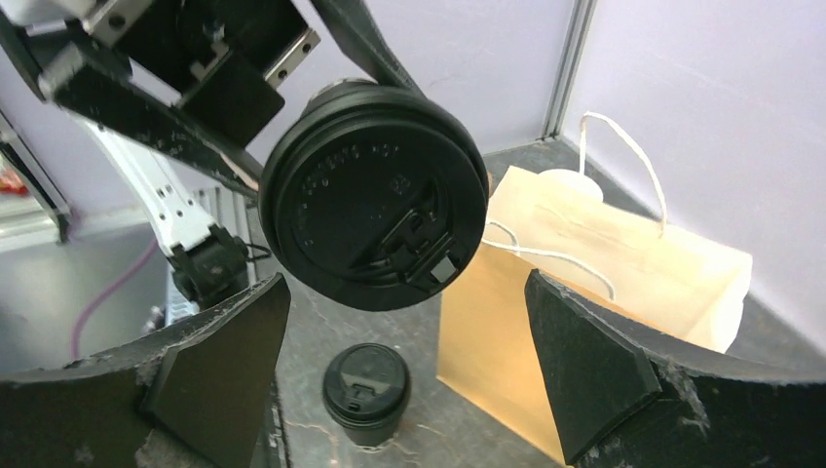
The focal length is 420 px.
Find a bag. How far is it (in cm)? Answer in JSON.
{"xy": [657, 273], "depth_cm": 38.4}
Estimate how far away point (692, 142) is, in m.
0.710
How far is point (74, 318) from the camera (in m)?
0.600
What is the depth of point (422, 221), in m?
0.159
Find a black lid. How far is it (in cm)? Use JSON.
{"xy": [365, 375], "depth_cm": 41.8}
